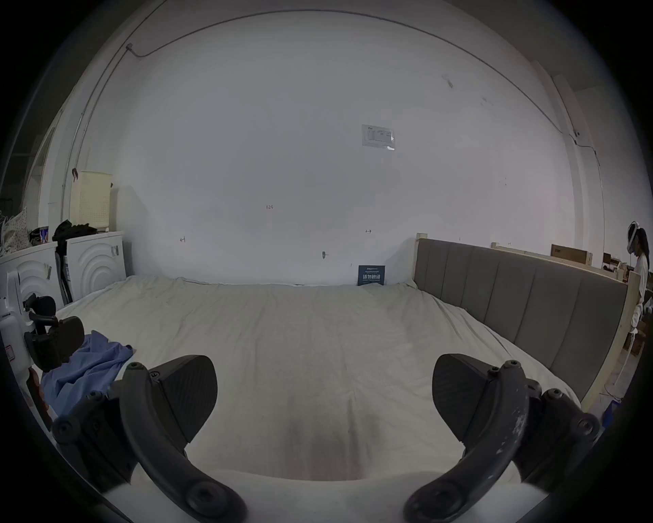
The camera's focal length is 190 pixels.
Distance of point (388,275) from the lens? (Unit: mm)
1241
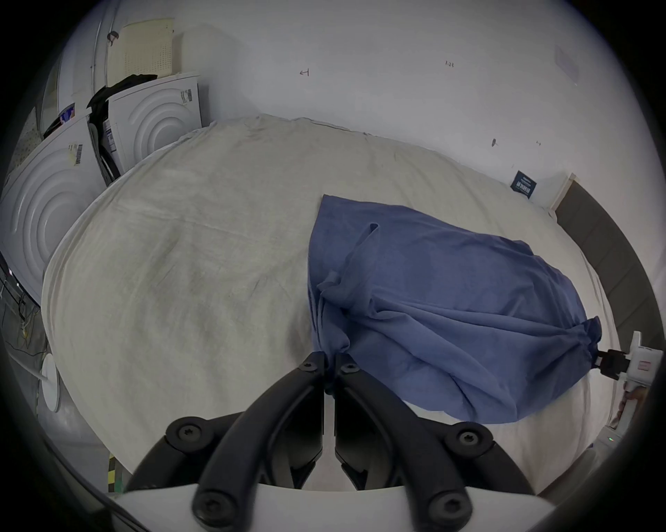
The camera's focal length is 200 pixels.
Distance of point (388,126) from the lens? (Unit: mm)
774
